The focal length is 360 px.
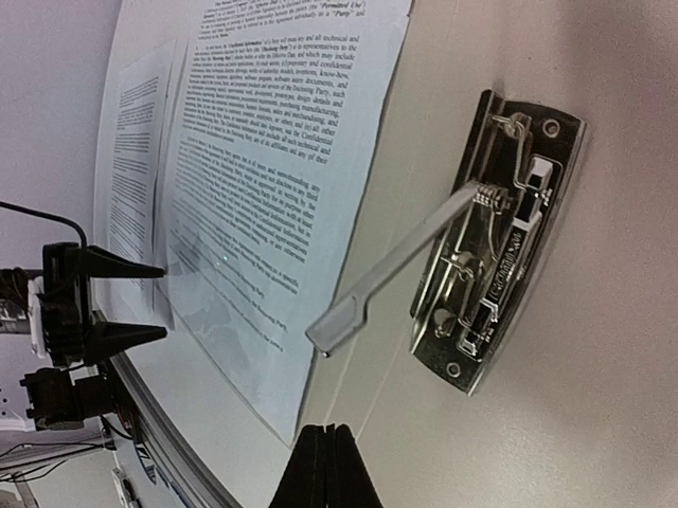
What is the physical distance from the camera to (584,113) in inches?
3.37

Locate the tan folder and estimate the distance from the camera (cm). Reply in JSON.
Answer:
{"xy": [604, 350], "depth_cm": 8.7}

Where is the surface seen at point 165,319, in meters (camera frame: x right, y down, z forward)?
(-0.151, 0.061, 0.304)

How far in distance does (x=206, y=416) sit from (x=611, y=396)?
282 mm

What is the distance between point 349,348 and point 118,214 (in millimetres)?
380

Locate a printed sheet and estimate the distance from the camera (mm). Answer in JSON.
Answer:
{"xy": [277, 180], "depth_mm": 179}

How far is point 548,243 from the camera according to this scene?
9.8cm

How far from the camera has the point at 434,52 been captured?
116 millimetres

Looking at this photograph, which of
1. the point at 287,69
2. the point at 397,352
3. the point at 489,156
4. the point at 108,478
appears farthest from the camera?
the point at 108,478

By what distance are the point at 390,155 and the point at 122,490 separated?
90.8 centimetres

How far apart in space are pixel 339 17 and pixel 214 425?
11.44 inches

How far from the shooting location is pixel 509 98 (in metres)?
0.101

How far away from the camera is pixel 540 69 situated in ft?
0.303

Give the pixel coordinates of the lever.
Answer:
(392, 266)

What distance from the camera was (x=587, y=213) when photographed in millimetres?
89

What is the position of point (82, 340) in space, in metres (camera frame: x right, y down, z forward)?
(-0.192, 0.068, 0.230)

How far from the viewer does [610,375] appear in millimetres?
85

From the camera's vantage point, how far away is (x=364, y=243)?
0.476ft

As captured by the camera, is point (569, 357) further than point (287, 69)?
No

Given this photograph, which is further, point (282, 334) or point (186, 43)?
point (186, 43)
